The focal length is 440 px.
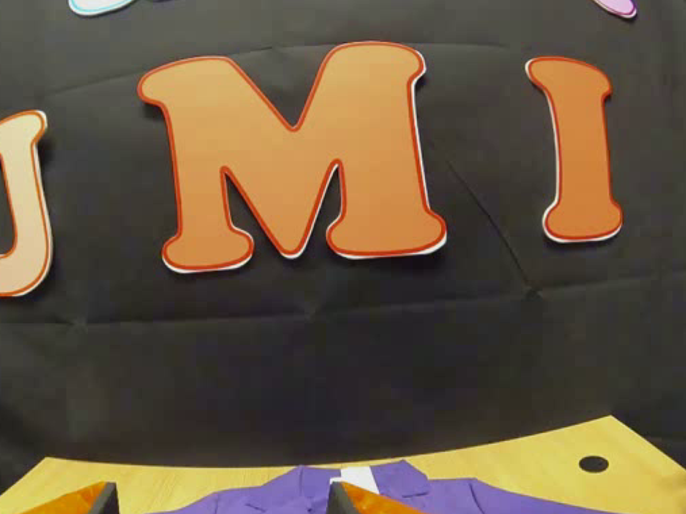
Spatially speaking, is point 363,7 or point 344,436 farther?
point 344,436

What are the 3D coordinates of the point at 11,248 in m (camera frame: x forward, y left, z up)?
(0.553, 0.529, 0.031)

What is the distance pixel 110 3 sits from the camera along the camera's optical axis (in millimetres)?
512

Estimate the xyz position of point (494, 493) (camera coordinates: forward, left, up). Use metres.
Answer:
(0.559, -0.269, -0.394)

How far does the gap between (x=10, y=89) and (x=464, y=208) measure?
745 mm

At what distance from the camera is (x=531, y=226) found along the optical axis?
0.60 meters

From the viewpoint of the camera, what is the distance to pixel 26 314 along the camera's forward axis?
0.57 m

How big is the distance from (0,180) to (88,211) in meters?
0.19

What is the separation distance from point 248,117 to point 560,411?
75.3 cm

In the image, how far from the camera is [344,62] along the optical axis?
0.54 meters

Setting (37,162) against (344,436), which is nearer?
(37,162)

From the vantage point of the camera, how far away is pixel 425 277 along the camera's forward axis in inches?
23.87

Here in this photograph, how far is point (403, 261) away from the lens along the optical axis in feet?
1.96

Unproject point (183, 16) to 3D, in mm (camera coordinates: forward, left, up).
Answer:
(525, 201, 417)

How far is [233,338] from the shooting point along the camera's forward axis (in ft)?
1.99

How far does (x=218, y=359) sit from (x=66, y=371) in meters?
0.28

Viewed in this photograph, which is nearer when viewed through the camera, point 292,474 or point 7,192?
point 7,192

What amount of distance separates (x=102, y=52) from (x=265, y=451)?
789mm

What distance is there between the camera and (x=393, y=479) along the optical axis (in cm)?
62.8

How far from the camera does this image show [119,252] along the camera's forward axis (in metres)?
0.57

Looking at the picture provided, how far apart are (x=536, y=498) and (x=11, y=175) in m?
1.00
